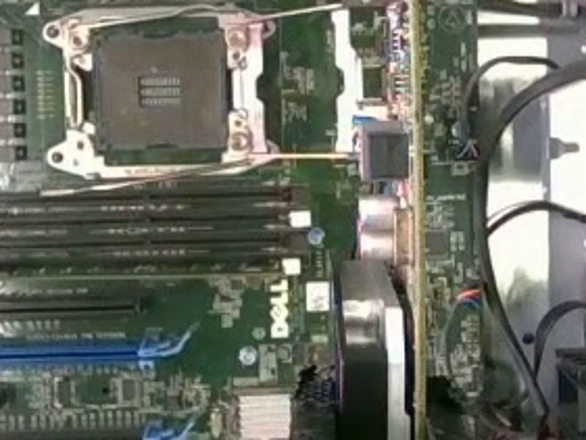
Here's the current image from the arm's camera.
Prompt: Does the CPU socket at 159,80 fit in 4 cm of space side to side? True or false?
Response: False.

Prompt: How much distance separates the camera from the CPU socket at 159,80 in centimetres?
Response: 36.6 cm.

